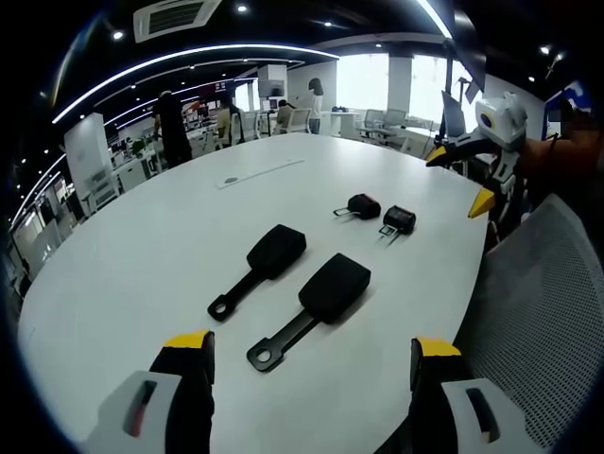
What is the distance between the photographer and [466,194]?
445 millimetres

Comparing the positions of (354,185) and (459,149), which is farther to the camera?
(354,185)

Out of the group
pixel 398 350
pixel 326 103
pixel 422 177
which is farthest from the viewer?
pixel 326 103

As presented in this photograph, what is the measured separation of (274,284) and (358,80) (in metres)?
5.170

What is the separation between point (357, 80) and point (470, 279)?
5.141m

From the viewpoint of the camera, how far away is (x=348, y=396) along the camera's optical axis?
0.431 feet

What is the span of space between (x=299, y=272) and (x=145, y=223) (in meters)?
0.427

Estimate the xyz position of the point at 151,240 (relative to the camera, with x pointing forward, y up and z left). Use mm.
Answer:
(338, -22, 319)

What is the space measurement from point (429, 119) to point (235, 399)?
15.368 feet

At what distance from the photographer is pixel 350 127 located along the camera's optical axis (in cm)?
373.2

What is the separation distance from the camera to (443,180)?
0.520 metres

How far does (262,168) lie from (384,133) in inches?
135.81

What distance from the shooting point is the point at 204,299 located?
0.229 m

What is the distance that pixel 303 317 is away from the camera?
0.203 m

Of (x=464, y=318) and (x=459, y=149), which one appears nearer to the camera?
(x=464, y=318)

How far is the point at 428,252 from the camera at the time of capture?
27.4 centimetres

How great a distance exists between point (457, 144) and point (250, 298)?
1.292 ft

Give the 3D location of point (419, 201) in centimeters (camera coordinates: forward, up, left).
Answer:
(40.1, 6.1, -26.6)

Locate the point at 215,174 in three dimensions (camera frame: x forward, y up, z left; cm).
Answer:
(59.8, 17.4, 28.3)

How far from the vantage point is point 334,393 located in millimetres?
135

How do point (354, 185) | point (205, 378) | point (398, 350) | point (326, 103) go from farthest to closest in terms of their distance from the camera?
point (326, 103)
point (354, 185)
point (398, 350)
point (205, 378)

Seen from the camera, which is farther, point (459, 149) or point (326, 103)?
point (326, 103)

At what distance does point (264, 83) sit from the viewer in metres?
3.537
